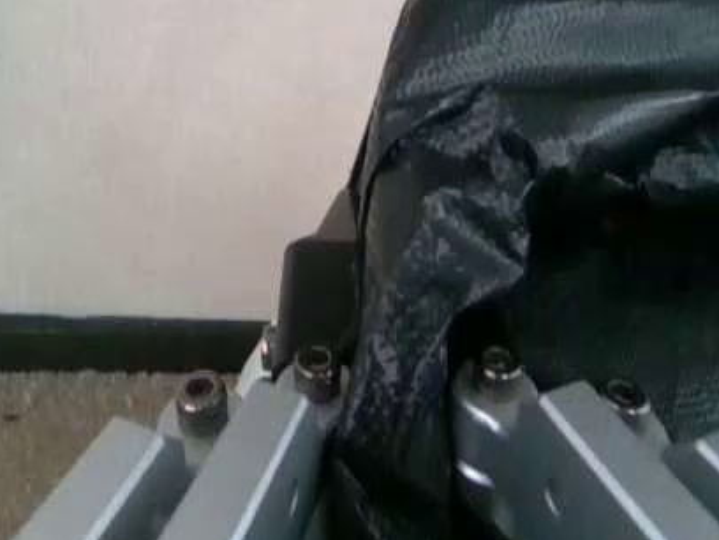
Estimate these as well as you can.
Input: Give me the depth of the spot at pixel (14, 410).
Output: ~43.4 cm.
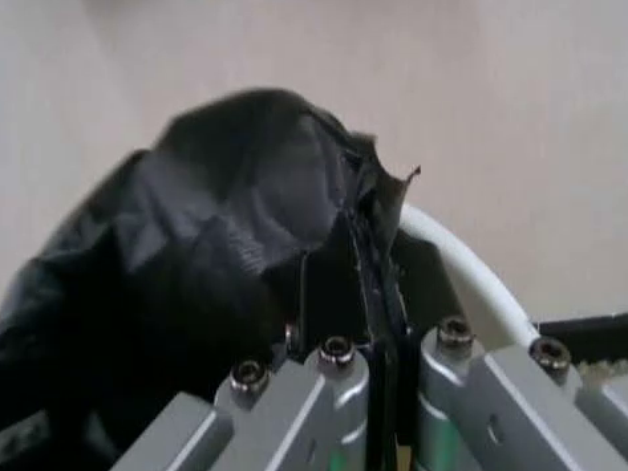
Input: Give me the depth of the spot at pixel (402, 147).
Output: ~38.4 cm.
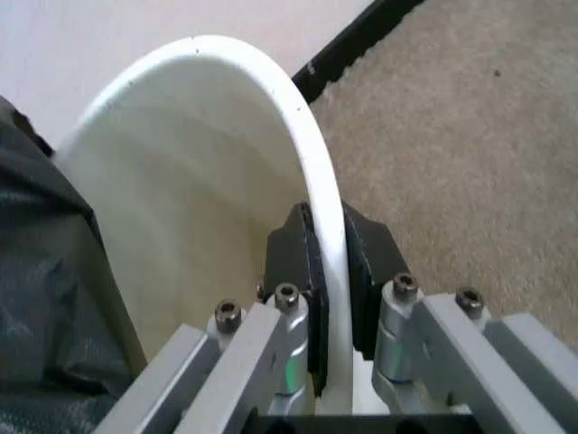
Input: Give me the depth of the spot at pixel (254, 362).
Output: ~6.7 cm.
